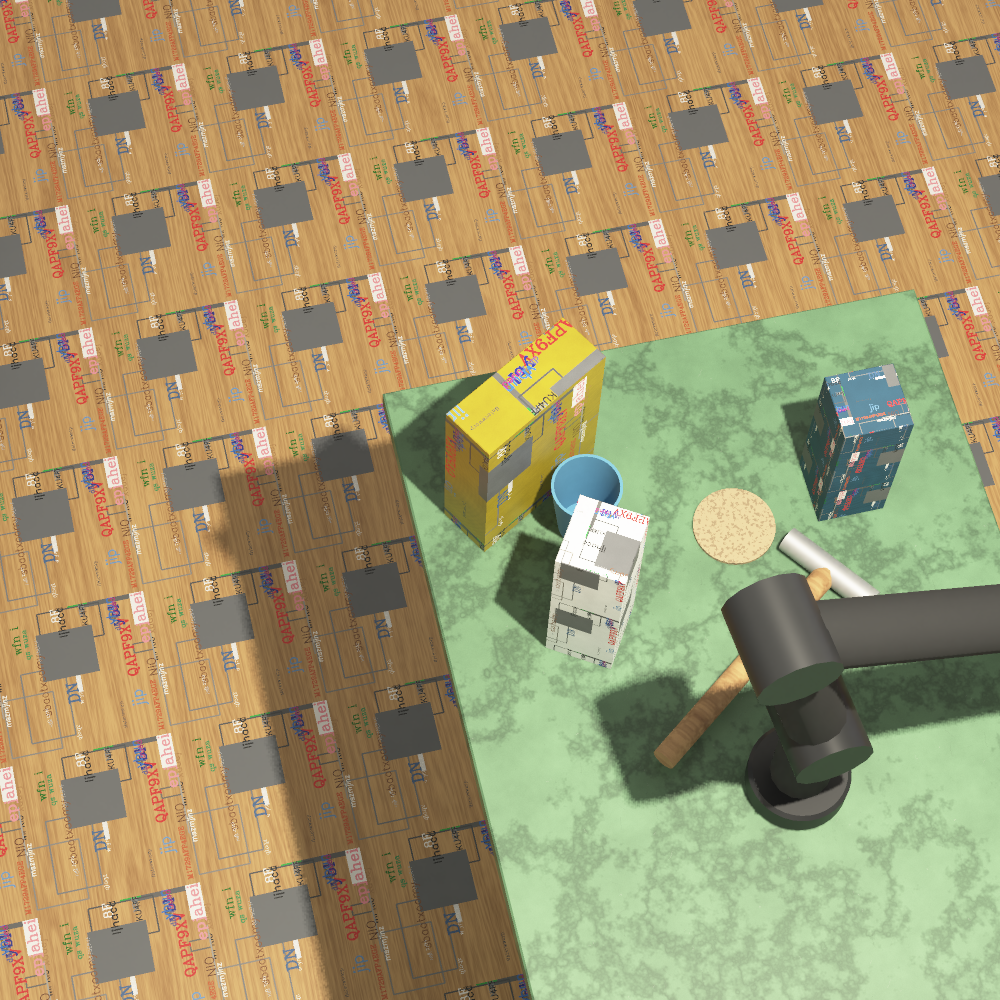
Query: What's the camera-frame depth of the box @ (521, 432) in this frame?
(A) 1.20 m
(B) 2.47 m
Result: B
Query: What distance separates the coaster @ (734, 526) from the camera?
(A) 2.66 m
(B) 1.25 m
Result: A
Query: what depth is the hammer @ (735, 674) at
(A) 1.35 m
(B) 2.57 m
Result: B
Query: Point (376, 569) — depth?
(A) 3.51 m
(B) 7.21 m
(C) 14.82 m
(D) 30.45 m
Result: A
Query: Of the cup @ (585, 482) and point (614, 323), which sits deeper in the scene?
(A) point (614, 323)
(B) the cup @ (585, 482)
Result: A
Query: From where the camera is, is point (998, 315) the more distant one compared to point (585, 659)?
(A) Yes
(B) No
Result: A
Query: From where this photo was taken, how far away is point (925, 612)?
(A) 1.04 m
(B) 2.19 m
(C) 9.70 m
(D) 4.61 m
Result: B
